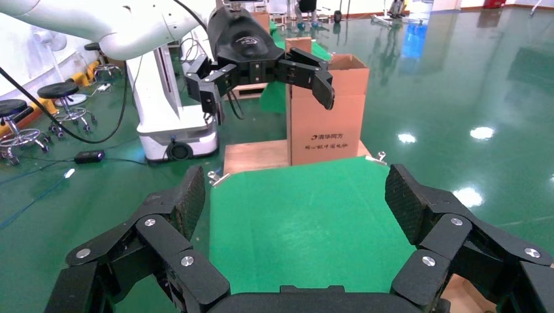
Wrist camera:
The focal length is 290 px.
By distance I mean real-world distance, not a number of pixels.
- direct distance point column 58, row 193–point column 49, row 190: 0.12 metres
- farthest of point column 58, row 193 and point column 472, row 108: point column 472, row 108
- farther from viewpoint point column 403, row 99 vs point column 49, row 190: point column 403, row 99
